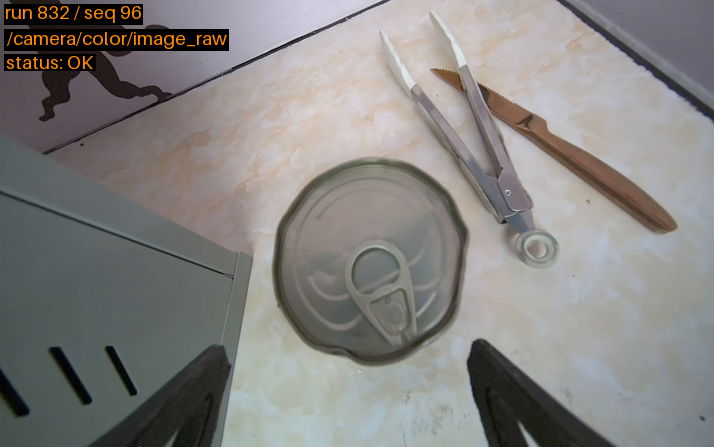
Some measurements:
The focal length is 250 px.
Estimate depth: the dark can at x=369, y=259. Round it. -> 20 centimeters.
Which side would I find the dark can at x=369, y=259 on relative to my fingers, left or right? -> It's right for the dark can at x=369, y=259.
